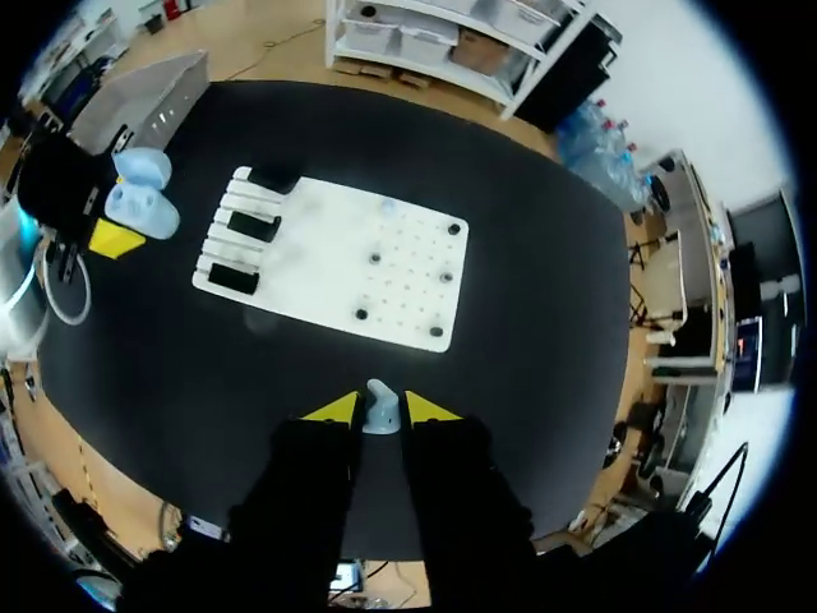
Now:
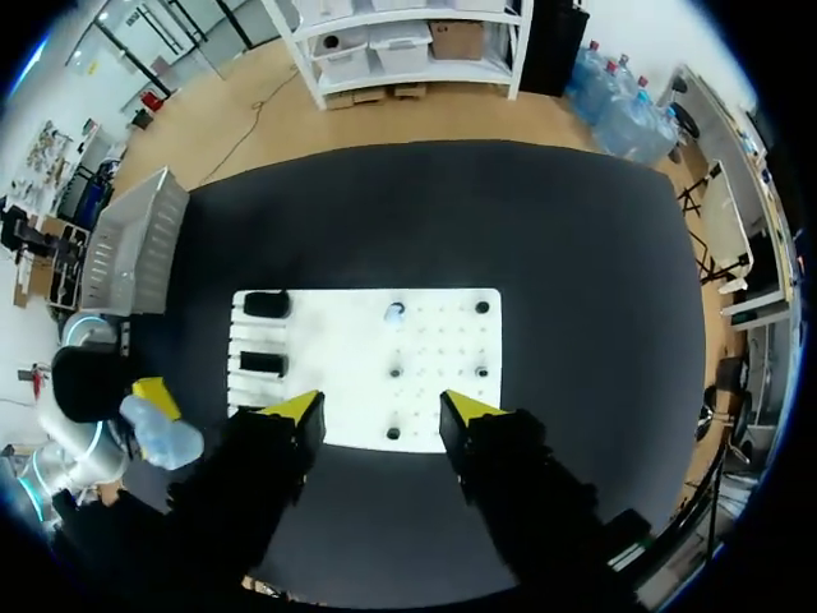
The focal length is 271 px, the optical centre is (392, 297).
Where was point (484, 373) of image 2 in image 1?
[447, 278]
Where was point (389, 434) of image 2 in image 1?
[358, 314]
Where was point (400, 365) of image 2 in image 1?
[379, 253]
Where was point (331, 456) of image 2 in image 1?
[288, 334]
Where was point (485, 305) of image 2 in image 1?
[457, 228]
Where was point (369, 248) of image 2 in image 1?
[372, 163]
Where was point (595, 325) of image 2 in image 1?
[537, 278]
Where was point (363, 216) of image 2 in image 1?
[373, 140]
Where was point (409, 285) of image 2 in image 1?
[398, 197]
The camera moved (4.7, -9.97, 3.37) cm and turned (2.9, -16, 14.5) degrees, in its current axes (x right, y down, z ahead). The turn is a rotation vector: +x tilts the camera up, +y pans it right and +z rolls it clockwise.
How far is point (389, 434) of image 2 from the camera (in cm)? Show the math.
In image 1: (358, 314)
Lens distortion: too large to triangulate
Depth by eye: about 22.7 cm
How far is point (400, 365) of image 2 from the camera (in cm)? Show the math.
In image 1: (379, 253)
Lens distortion: small
With the camera's turn undone = (379, 253) rotated by (-2.9, 16, -14.5) degrees = (446, 261)
Parallax in y = 261 - 365 = -104 px
Pixels from centre = 261 - 297 = -36 px
Depth = (focal length * move down - pixels from centre * move ahead) / parallax = (271 * (-9.97) - (-36) * 3.37) / (-104) = (-2701.87 - (-121.32)) / (-104) = -2580.55 / (-104) = 24.8 cm
